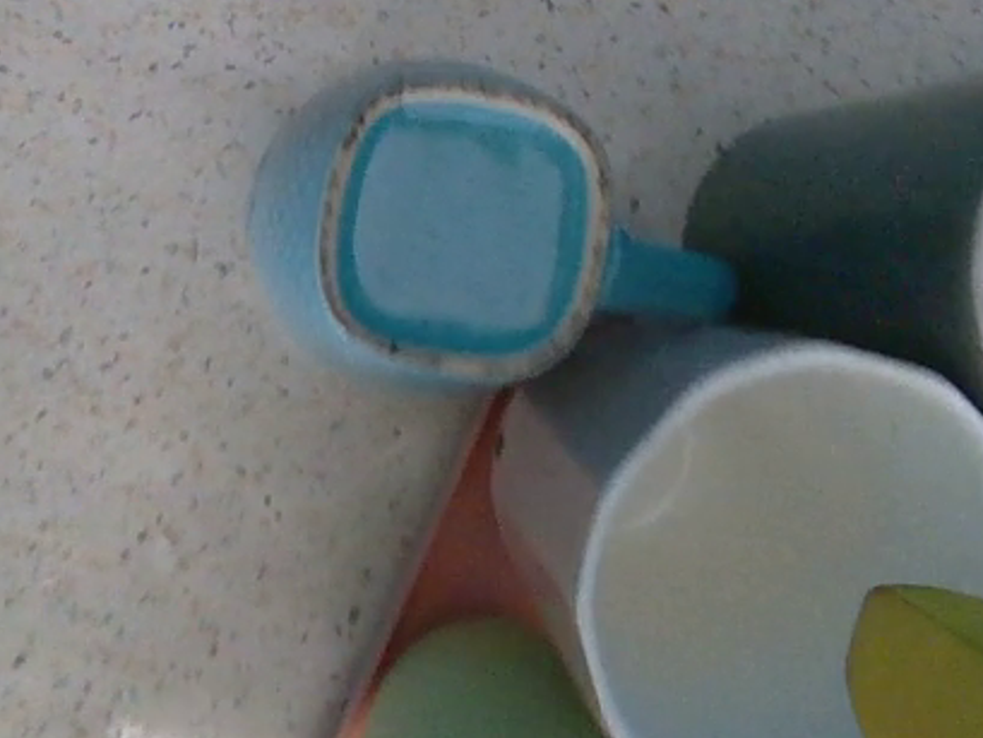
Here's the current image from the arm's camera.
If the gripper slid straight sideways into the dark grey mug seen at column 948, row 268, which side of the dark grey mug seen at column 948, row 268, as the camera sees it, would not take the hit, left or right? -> right
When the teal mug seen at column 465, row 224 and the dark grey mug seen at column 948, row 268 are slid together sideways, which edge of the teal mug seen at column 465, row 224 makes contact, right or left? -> right
